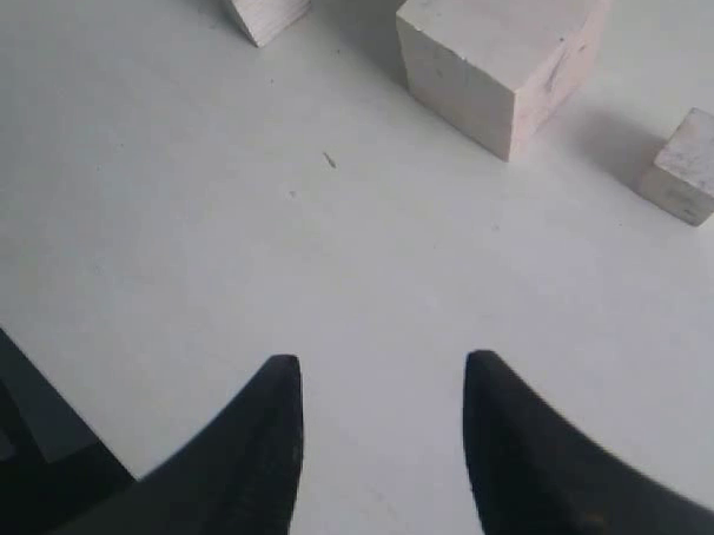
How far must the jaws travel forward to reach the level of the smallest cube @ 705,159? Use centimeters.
18.6 centimeters ahead.
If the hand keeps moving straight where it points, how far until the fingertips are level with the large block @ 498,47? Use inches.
It's 8.0 inches.
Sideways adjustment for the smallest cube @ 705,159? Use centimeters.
My estimate is 16.6 centimeters right.
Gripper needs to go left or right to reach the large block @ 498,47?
Right.
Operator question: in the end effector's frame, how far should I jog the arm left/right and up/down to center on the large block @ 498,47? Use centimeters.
Move 6.3 centimeters right and 5.9 centimeters up.
